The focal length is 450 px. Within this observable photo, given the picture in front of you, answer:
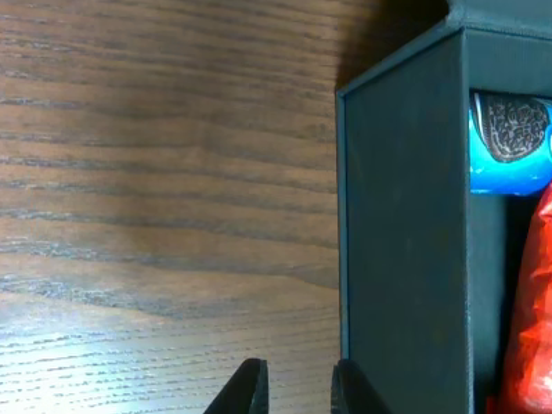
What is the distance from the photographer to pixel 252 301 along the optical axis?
19.3 cm

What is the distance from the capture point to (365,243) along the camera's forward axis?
0.191 metres

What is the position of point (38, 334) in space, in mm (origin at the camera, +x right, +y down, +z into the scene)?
(-88, 47, 168)

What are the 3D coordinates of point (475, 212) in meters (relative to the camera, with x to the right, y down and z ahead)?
(0.102, 0.003, 0.224)

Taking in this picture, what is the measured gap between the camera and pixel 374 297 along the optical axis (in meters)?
0.185

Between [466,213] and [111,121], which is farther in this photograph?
[111,121]

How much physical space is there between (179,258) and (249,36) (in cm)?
9.8

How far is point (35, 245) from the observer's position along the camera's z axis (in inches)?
6.63

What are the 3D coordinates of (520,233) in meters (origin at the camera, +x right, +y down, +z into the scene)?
(0.131, 0.014, 0.234)

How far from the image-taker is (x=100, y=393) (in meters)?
0.174

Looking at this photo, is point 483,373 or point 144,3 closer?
point 144,3

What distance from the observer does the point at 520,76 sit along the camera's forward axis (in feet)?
0.587

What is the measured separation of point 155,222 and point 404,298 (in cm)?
10.2

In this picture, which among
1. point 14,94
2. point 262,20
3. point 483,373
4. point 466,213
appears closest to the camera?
point 466,213

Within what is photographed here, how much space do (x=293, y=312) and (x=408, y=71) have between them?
4.33 inches

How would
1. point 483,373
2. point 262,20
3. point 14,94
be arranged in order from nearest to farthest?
point 14,94, point 262,20, point 483,373

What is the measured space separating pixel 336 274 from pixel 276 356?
0.149 ft

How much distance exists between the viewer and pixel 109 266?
6.93 inches

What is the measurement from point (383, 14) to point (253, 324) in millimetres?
156

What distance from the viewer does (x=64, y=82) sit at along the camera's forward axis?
0.173 meters

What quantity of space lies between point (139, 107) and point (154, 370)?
0.344 feet

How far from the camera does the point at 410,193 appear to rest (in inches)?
6.42

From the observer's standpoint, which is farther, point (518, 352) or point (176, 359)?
point (518, 352)
